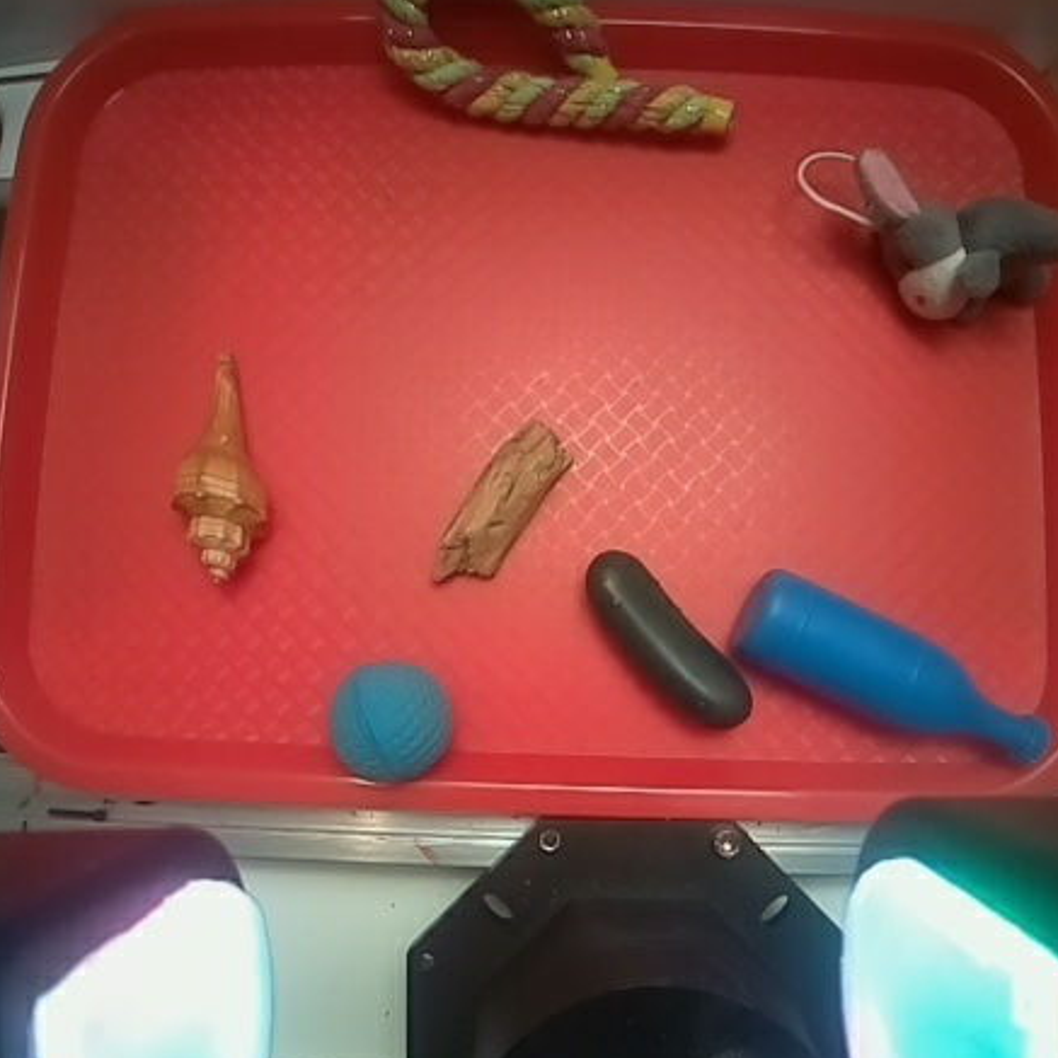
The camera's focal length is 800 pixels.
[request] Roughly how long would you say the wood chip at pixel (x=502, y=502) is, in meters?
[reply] approx. 0.069 meters
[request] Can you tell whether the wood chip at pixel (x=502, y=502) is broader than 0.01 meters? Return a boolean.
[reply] true
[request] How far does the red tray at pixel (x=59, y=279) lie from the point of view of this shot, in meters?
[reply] approx. 0.317 meters
